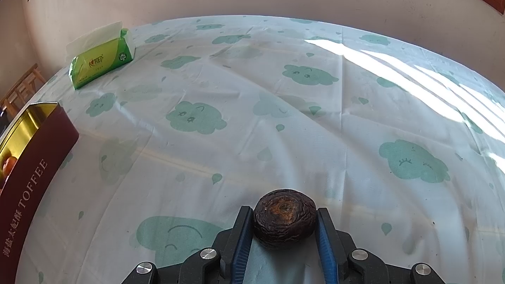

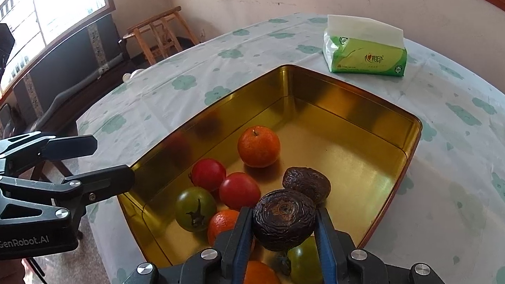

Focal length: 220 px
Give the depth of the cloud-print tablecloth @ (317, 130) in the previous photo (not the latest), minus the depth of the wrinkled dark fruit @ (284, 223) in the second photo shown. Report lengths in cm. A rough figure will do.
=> 7 centimeters
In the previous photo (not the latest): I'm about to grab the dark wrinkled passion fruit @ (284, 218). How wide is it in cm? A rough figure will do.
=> ~3 centimeters
